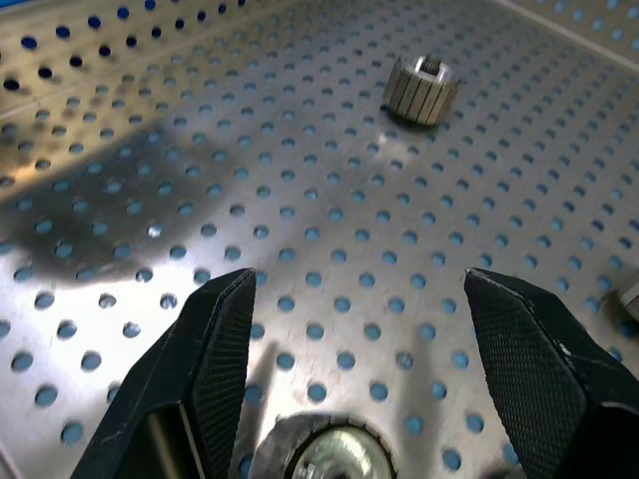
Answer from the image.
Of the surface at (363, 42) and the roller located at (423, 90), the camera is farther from the surface at (363, 42).
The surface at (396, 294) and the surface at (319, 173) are 6.8 cm apart.
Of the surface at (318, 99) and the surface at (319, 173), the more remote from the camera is the surface at (318, 99).
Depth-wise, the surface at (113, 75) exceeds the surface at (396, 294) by 4.4 cm.
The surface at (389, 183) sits 18.8 cm from the camera.
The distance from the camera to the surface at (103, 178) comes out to 16.8 cm.
